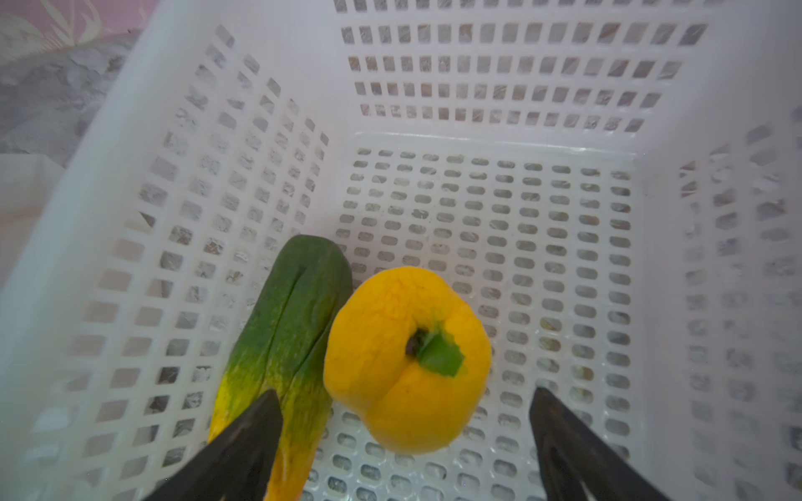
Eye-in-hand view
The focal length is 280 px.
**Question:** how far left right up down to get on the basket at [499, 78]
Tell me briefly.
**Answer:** Shift it 0.053 metres right and 0.094 metres up.

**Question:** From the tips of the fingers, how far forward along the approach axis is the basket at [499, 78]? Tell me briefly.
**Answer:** 0.108 metres in the pointing direction.

